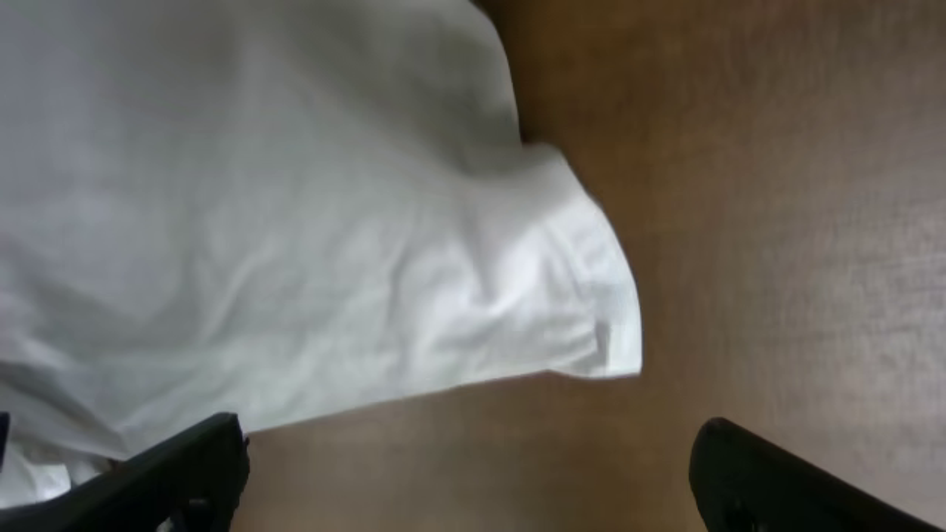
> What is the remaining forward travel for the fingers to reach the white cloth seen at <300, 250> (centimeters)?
Approximately 12.0 centimeters.
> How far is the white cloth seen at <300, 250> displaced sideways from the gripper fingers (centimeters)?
About 7.4 centimeters left, I think.
